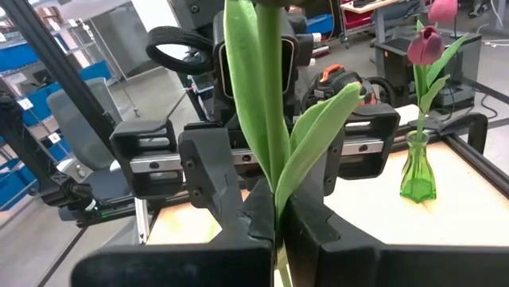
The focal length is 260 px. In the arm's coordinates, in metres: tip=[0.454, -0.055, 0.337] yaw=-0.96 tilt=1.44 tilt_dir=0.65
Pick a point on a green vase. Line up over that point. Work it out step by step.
Green vase: pixel (417, 172)
Spot straight below the gripper: (280, 188)
Gap right in the picture ≈ 0.200 m
Gap up in the picture ≈ 0.285 m
Picture right, in the arm's axes = (cos(yaw), sin(yaw)) = (cos(-0.96), sin(-0.96)) = (0.574, -0.819)
Picture up, in the arm's axes = (-sin(yaw), cos(yaw)) = (0.819, 0.574)
Move = gap right × picture right + gap up × picture up = 0.200 × (0.574, -0.819) + 0.285 × (0.819, 0.574) = (0.348, 0.000) m
Target = tip + move = (0.454, -0.055) + (0.348, 0.000) = (0.802, -0.055) m
Distance to move = √(0.348² + 0.000²) = 0.348 m
Lined up to begin with (within 0.02 m)? 0.348 ≥ 0.02, so no
